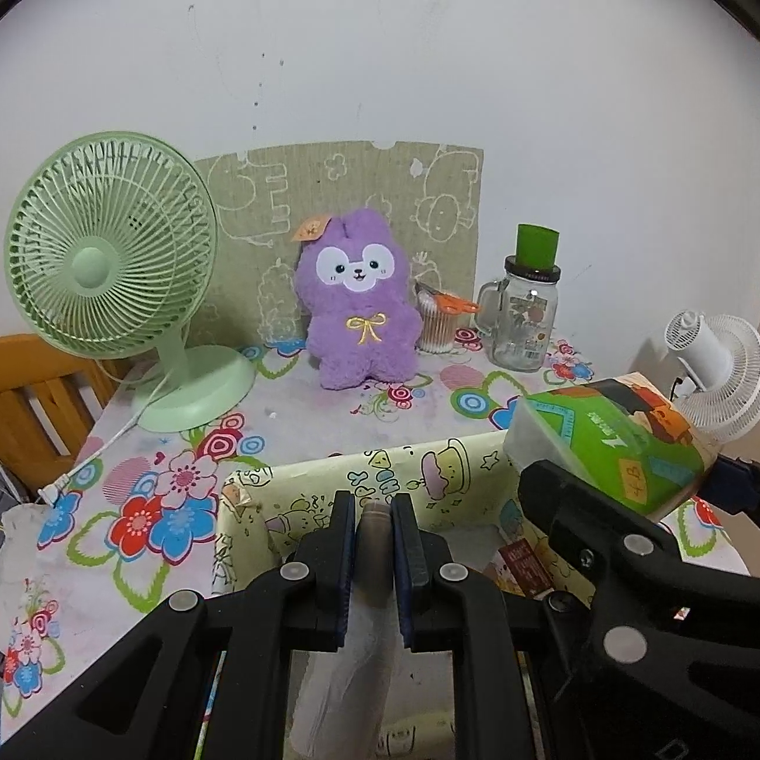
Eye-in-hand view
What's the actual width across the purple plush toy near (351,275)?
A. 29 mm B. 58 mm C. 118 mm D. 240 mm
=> C
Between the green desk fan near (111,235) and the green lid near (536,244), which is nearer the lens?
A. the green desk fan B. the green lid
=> A
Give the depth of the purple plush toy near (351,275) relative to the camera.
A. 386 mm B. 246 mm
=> A
